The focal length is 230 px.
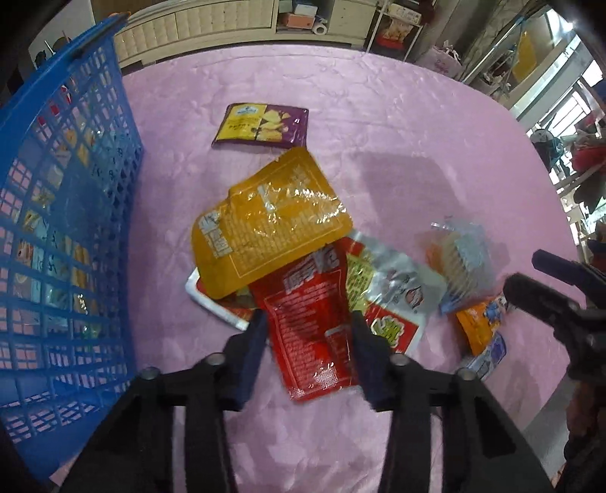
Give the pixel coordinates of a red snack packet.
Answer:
(306, 321)

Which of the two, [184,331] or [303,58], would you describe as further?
[303,58]

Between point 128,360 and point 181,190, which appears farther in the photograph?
point 181,190

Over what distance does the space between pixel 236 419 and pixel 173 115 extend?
24.5 centimetres

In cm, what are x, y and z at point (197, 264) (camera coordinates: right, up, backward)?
(-6.0, -0.6, -11.9)

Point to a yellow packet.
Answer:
[272, 223]

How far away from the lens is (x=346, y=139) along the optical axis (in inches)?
6.87

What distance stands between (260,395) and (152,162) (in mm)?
182

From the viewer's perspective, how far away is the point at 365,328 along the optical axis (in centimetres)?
9.9

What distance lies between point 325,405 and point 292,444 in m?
0.03

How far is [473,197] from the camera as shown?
7.16 inches

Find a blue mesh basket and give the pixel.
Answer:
(57, 228)

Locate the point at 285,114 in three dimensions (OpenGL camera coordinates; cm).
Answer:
(-1.7, 11.6, -16.7)

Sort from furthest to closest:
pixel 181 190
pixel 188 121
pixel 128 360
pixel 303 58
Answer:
pixel 303 58 → pixel 188 121 → pixel 181 190 → pixel 128 360

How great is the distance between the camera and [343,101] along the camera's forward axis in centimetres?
19.2

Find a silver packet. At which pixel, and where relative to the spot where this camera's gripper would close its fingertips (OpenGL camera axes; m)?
(394, 296), offset (0.051, 0.010, 0.004)

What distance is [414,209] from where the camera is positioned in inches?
6.41

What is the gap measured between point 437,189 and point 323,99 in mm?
135

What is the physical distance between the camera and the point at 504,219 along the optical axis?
183mm

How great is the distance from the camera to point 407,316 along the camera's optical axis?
12.6 cm

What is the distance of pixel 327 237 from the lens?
4.27 inches
